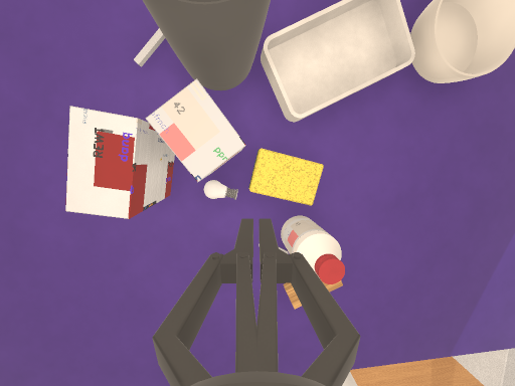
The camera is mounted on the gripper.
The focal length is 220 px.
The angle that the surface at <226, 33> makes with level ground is 89 degrees.
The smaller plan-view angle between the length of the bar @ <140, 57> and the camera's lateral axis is 48 degrees.
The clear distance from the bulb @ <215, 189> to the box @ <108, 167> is 49 millimeters.
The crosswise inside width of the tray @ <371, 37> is 100 millimeters.
